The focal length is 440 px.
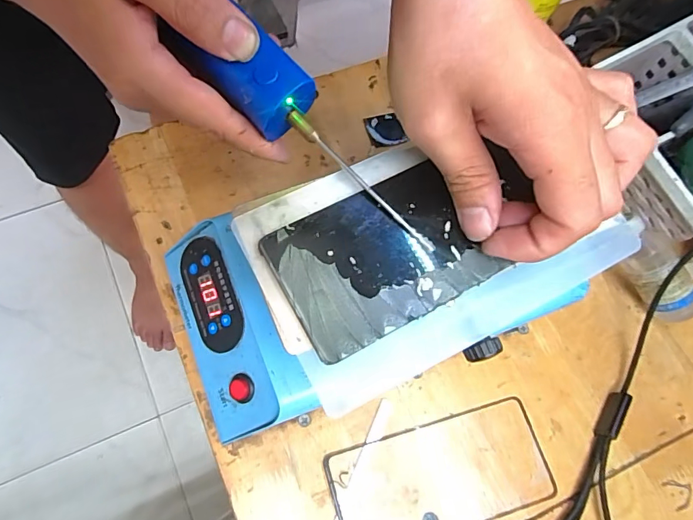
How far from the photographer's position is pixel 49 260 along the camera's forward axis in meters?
1.004

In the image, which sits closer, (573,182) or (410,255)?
(573,182)

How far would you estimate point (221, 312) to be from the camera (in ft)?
0.886

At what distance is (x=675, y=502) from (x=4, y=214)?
1.299 m

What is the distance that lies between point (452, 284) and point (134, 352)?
3.037 ft

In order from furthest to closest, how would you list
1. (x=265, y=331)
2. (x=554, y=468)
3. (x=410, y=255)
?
(x=554, y=468) > (x=265, y=331) > (x=410, y=255)

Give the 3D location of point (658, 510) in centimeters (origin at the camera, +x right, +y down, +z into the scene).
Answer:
(21.6, 17.6, 32.9)

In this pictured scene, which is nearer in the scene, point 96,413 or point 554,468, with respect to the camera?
point 554,468

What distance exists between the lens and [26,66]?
0.570 meters

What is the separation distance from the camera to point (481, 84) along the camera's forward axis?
0.184 m

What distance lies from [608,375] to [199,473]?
0.833m

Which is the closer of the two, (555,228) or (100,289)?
(555,228)

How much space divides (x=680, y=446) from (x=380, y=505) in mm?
229

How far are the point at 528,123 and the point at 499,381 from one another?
225mm

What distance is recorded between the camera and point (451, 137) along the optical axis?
20.1cm

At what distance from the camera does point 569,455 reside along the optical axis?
33.5 centimetres

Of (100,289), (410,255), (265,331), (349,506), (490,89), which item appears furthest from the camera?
(100,289)

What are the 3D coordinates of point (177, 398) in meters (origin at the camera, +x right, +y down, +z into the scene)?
(-0.382, 0.312, 0.958)

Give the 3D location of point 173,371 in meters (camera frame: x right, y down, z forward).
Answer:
(-0.405, 0.260, 0.993)

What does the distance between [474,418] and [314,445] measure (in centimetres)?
12.0

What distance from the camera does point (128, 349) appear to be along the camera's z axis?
3.127 ft

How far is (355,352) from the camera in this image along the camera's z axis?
0.661ft

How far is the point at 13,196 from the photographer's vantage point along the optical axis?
1029 mm
